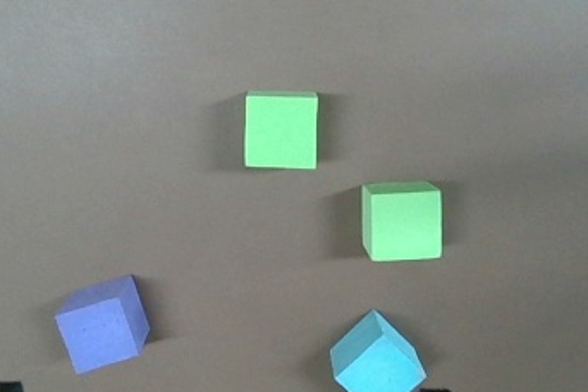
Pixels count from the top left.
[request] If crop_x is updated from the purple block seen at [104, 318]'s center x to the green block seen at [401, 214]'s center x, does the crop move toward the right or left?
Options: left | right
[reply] right
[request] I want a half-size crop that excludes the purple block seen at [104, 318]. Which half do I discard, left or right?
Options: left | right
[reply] left
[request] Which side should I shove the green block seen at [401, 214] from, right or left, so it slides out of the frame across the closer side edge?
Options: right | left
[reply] left
